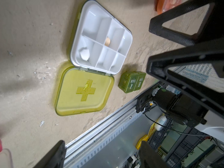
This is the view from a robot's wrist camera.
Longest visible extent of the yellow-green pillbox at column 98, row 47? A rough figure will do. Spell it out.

fourteen centimetres

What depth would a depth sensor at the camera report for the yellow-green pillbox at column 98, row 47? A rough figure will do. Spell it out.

thirteen centimetres

